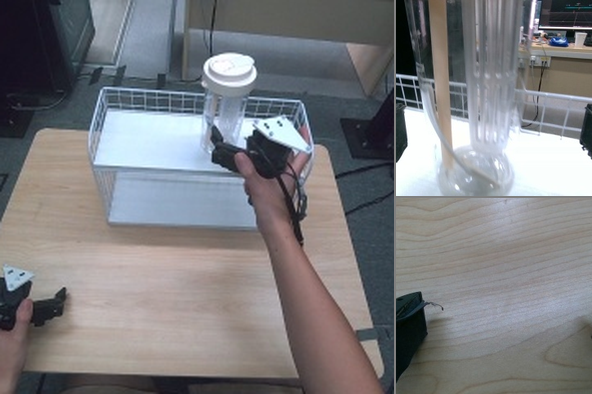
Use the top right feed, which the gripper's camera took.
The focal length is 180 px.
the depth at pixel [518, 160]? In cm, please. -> 17.5 cm
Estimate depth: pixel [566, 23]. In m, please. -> 1.681 m
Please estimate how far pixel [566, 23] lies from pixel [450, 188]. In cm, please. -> 185.3 cm
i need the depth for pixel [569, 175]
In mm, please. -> 161 mm
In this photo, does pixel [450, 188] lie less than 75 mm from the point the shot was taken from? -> no
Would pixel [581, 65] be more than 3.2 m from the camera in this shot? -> no
